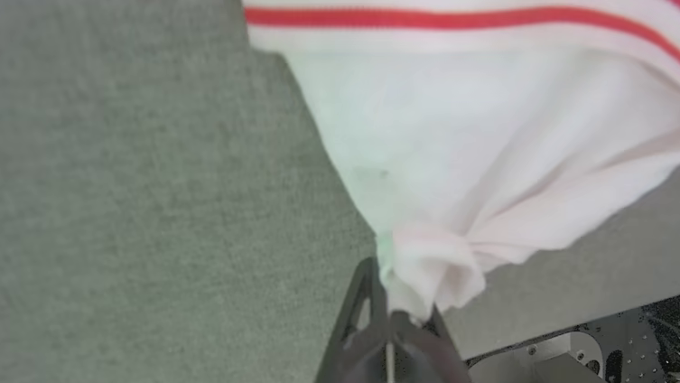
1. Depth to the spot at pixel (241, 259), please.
11.5 cm
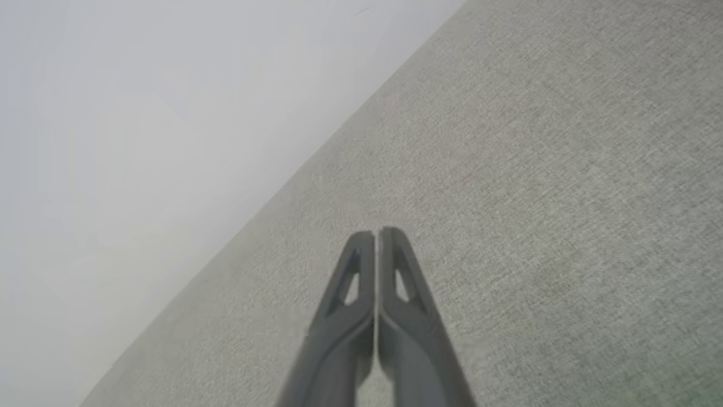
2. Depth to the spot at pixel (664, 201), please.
15.5 cm
